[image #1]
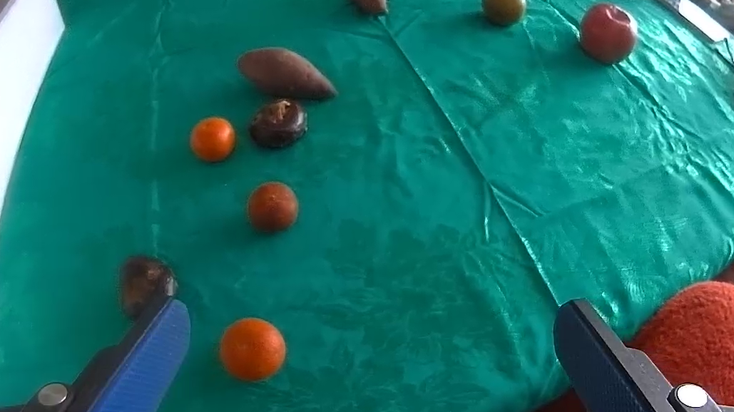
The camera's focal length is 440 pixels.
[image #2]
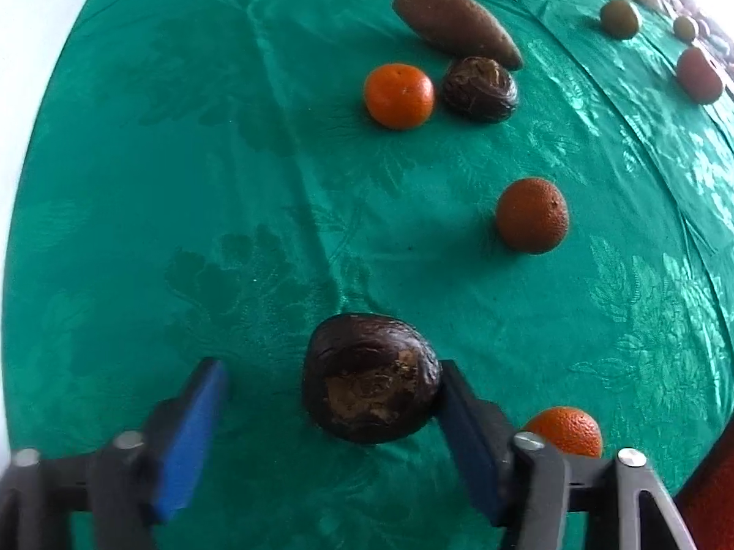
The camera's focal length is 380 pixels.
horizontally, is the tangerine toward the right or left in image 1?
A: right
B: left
B: left
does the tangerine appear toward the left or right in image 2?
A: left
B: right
B: right
